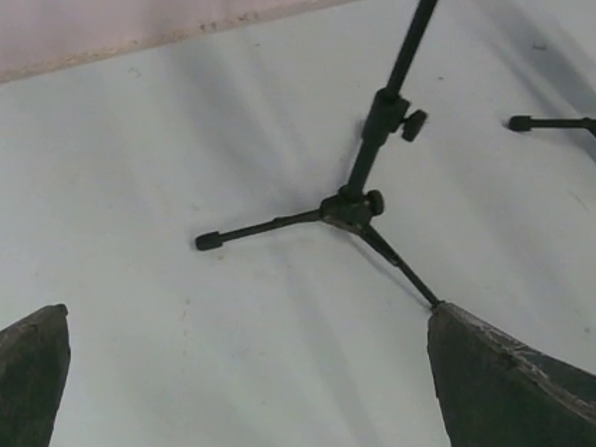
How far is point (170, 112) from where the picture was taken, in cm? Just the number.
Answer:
56.8
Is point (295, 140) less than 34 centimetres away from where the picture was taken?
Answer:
No.
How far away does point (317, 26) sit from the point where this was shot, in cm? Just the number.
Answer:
66.3
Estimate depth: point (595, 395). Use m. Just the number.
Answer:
0.090
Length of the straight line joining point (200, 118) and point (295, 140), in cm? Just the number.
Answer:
9.1
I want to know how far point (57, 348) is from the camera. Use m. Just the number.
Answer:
0.133
